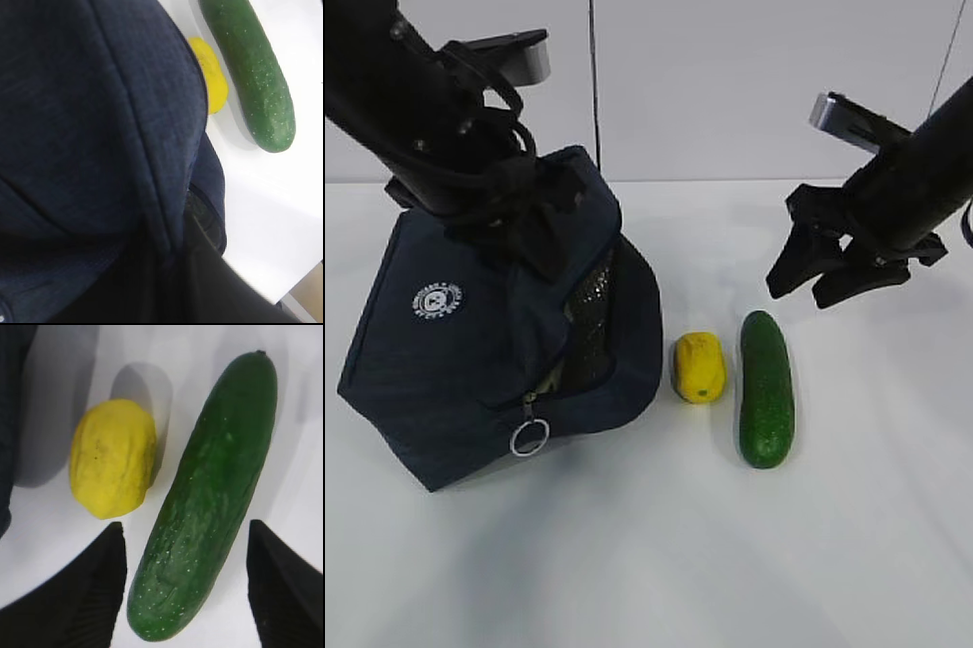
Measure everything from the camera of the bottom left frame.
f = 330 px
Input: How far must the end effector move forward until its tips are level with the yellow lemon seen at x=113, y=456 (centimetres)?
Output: approx. 8.8 centimetres
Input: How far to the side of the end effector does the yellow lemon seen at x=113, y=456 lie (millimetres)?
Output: left 41 millimetres
